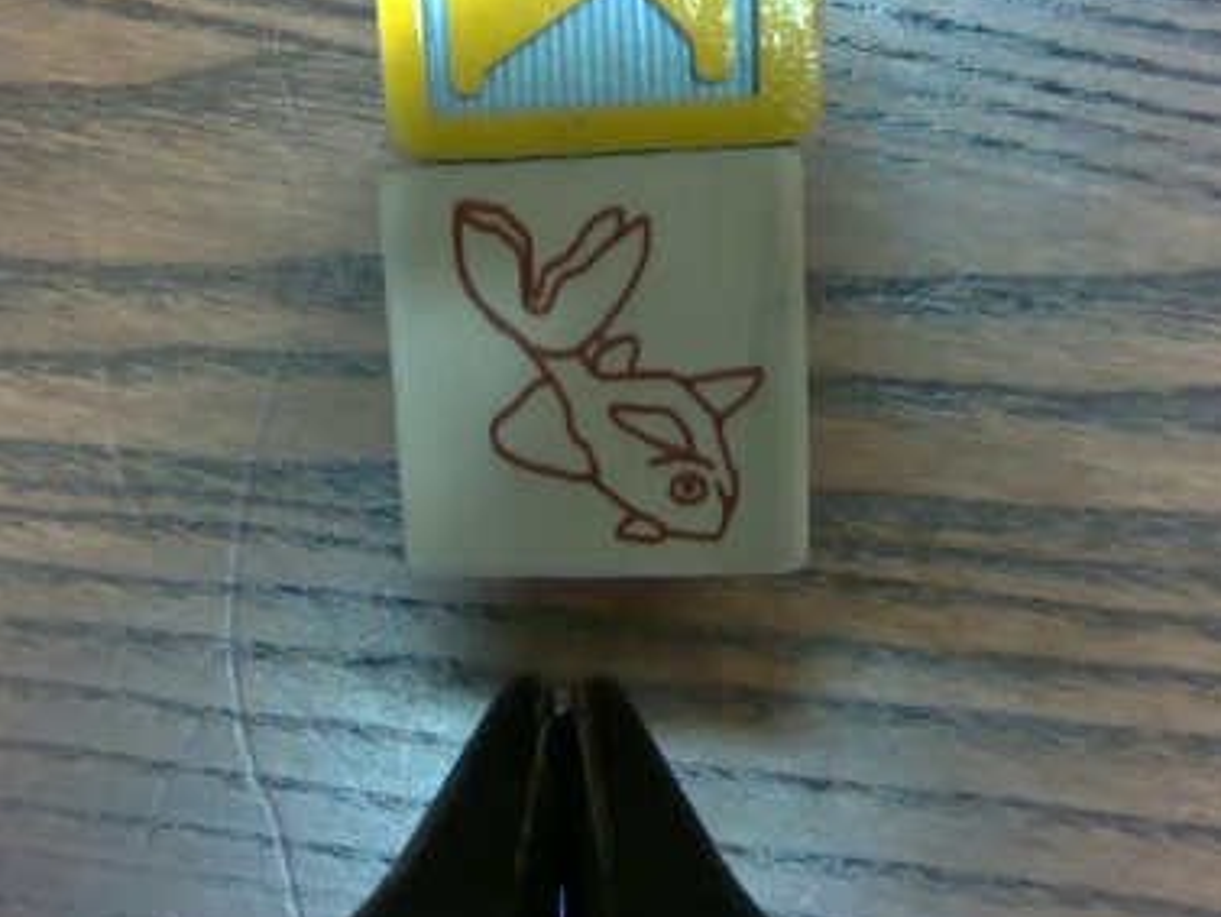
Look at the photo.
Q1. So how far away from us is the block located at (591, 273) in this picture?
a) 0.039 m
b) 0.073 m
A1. b

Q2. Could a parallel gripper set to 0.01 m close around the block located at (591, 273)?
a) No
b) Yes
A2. a

